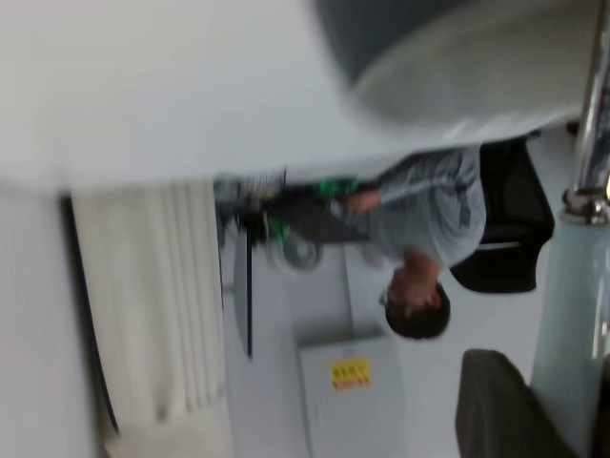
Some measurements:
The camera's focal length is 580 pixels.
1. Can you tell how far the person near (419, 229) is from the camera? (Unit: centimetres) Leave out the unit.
175.7
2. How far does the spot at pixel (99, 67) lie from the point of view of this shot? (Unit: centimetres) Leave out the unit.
29.9
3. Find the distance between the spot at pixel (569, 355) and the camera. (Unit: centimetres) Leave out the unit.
11.4
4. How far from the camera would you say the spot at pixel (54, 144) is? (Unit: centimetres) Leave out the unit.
44.2
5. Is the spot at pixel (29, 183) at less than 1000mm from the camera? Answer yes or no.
yes
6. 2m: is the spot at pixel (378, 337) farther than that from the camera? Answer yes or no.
yes
